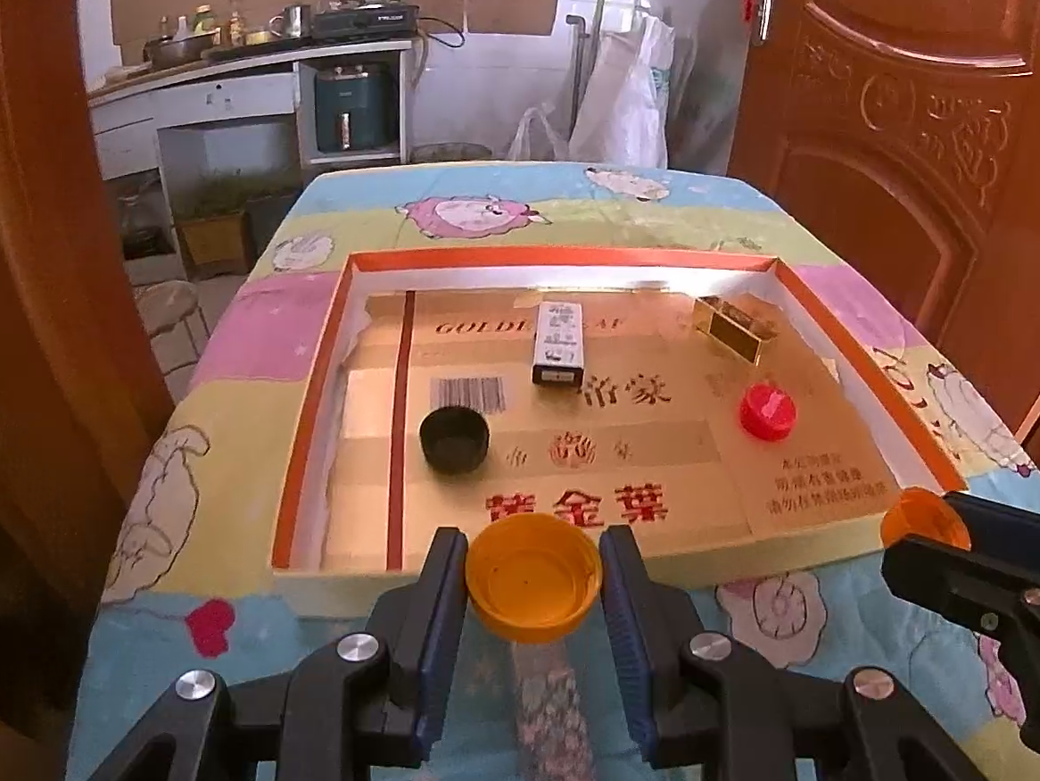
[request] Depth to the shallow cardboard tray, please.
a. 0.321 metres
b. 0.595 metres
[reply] a.
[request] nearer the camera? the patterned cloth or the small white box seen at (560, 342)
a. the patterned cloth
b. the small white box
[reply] a.
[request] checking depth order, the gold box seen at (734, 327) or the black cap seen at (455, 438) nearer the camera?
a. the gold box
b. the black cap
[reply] b.
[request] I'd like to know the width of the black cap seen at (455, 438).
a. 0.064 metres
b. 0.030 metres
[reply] b.
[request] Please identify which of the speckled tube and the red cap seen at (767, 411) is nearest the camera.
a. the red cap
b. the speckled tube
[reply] b.
